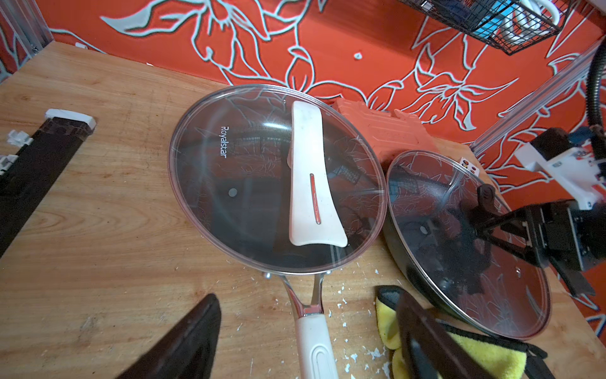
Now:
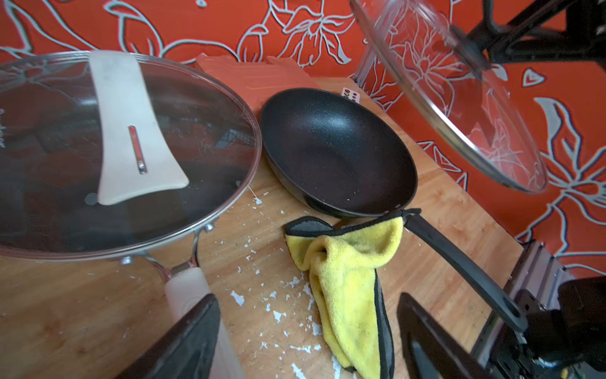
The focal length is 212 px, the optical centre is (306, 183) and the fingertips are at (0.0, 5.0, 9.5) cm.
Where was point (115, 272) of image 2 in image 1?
[242, 268]
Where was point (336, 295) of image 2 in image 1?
out of view
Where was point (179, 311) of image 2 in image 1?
[308, 354]
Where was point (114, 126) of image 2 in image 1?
[301, 170]
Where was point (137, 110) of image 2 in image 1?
[316, 159]
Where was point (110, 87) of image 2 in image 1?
[303, 136]
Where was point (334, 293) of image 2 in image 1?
out of view
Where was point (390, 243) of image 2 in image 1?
[504, 378]
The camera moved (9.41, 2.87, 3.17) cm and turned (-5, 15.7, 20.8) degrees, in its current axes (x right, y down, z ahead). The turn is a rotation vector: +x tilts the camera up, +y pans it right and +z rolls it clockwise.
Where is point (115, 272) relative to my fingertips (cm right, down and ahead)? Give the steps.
Match in image 1: (242, 268)
Lens distortion: small
Without the rotation = (242, 268) rotated by (5, -15.7, -20.8) degrees = (212, 284)
Parallax in x = 212 - 115 = 97 px
Pixels from centre = 212 - 306 = -94 px
Depth = (focal length * move right - pixels from centre * move ahead) / parallax = (212 * 9.41 - (-94) * 3.17) / 97 = (1994.92 - (-297.98)) / 97 = 2292.9 / 97 = 23.6 cm
Right of the camera ~ -21.3 cm
Down from the camera ~ 9.3 cm
From the fingertips = (right, down, depth) - fingertips = (-21.3, 9.3, 23.6) - (0.0, 5.0, 9.5) = (-21.3, 4.3, 14.1) cm
Between the fingers? no
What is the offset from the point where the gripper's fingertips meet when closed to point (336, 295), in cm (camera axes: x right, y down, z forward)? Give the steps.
Match in image 1: out of view, so can't triangulate
Estimated depth ~ 23.1 cm
Right of the camera ~ 3.3 cm
Down from the camera ~ 11.5 cm
From the fingertips = (right, down, depth) - fingertips = (3.3, 11.5, 23.1) - (0.0, 5.0, 9.5) = (3.3, 6.5, 13.6) cm
Between the fingers? no
